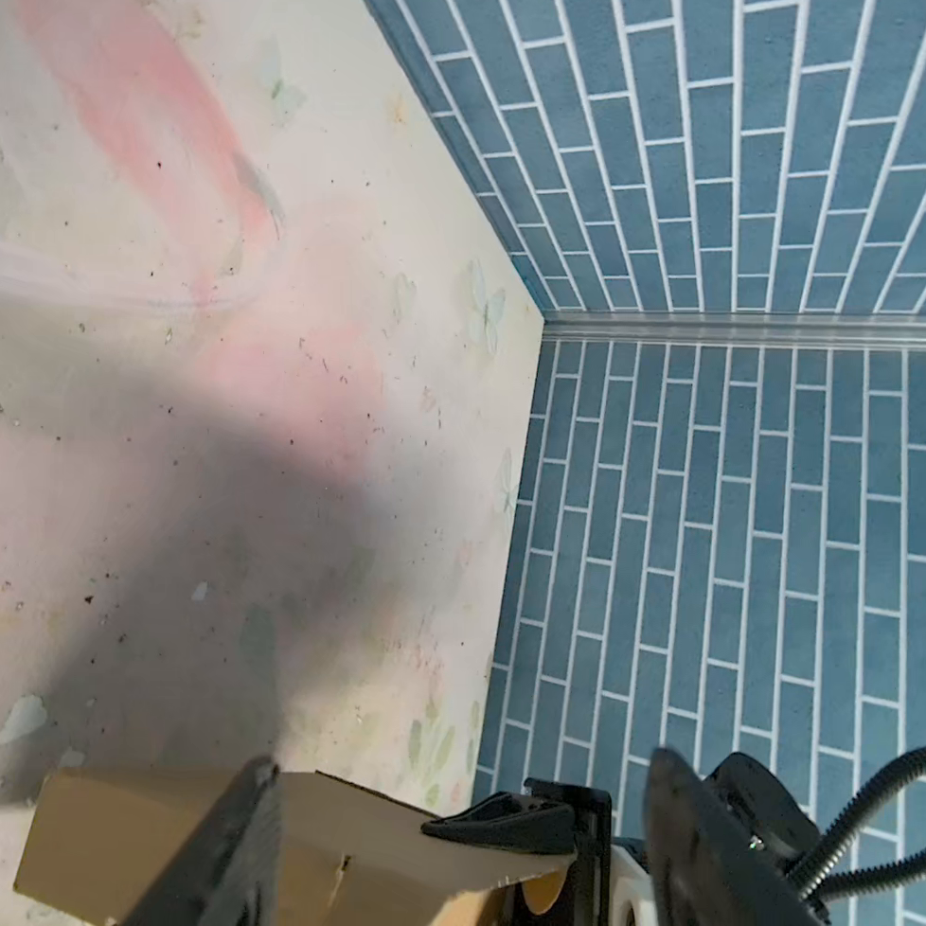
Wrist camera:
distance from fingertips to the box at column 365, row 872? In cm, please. 14.7cm
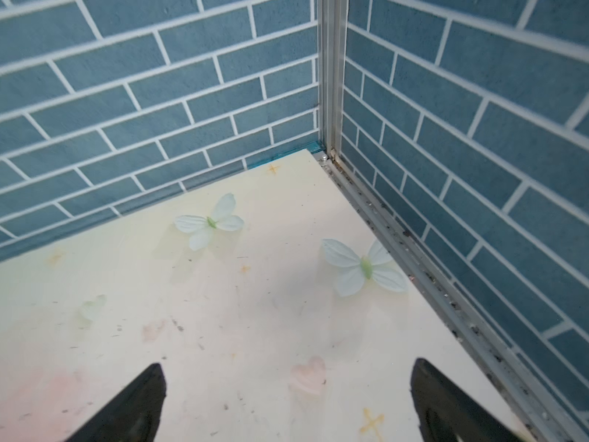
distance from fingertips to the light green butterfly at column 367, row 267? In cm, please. 25.2cm
